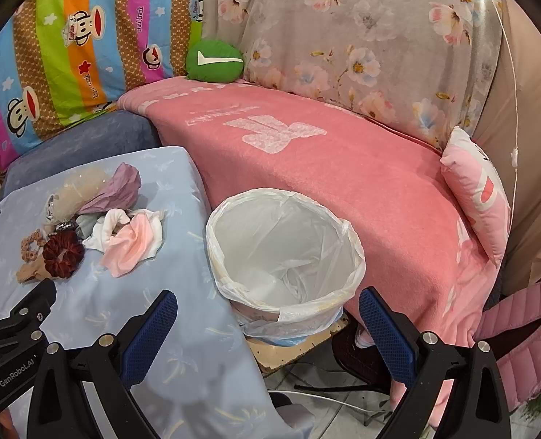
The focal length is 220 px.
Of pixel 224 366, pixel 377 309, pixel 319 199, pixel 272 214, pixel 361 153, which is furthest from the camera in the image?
pixel 361 153

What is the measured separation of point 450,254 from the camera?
0.339 meters

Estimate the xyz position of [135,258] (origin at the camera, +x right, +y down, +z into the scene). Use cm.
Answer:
(-19.2, 5.4, 27.5)

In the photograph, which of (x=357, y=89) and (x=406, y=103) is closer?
(x=406, y=103)

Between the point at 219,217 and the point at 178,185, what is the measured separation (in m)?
0.148

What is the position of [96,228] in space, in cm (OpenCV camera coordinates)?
(-28.6, 1.1, 29.0)

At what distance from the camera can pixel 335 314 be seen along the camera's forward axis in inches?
11.85

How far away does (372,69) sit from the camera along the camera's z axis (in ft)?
2.309

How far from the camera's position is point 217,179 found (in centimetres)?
57.5

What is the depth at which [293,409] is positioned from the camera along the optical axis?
26.1 cm

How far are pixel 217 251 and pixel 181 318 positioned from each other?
0.106 meters

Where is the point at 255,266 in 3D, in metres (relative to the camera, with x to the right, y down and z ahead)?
(-0.037, 0.112, 0.534)

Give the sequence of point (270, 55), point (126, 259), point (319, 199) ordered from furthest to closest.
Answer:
1. point (270, 55)
2. point (319, 199)
3. point (126, 259)

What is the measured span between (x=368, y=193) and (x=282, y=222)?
0.189 metres

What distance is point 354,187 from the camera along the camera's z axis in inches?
17.38

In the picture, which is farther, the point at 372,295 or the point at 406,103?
the point at 406,103

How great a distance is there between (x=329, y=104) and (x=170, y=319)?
108.5cm

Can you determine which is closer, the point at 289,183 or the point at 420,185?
the point at 289,183

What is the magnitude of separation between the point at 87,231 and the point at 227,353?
29.8 cm

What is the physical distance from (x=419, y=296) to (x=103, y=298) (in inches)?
20.20

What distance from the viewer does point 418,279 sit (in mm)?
322

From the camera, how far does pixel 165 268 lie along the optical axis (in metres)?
0.291

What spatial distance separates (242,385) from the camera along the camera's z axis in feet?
0.641
